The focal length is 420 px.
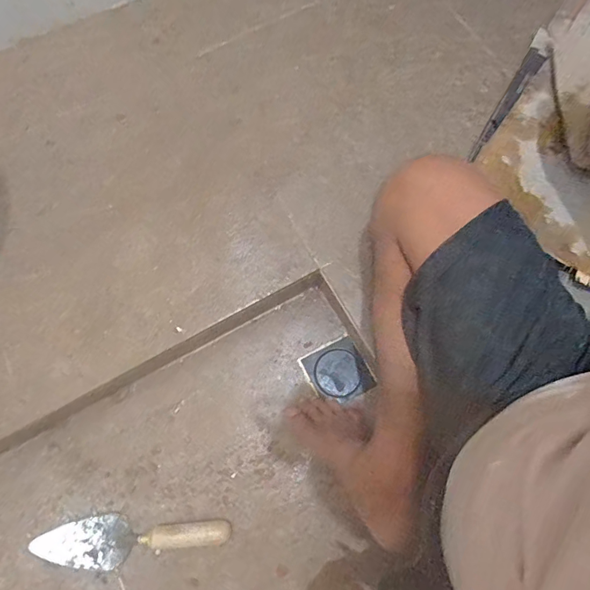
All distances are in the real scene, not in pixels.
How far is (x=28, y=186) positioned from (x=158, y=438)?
19.05 inches

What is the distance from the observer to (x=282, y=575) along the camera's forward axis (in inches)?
25.02

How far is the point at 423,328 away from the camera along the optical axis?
1.617 feet

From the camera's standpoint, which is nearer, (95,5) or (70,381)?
(70,381)

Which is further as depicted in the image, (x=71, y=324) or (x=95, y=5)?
(x=95, y=5)

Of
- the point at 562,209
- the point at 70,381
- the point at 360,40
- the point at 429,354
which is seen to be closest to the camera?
the point at 429,354

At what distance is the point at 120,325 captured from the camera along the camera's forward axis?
25.80 inches

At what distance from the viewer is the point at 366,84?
0.781m

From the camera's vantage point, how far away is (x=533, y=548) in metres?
0.281

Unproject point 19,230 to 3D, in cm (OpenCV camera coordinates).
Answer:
(-46.1, -10.8, 70.2)

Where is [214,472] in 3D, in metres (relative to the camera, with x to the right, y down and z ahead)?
(-0.130, 0.286, 0.678)

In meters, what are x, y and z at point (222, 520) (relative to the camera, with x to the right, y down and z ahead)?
(-0.113, 0.351, 0.652)

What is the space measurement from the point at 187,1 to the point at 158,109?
0.258 m

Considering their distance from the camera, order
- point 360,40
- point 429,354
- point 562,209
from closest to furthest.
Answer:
point 429,354 < point 562,209 < point 360,40

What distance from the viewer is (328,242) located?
697mm

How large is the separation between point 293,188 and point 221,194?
12.4 cm

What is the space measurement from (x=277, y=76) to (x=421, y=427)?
657 millimetres

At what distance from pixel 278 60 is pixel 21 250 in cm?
56.8

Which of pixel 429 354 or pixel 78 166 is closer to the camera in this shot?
pixel 429 354

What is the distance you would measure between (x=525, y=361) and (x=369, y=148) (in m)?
0.453

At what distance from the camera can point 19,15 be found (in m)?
0.790

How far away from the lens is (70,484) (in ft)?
2.194

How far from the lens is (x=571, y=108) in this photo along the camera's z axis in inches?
28.81
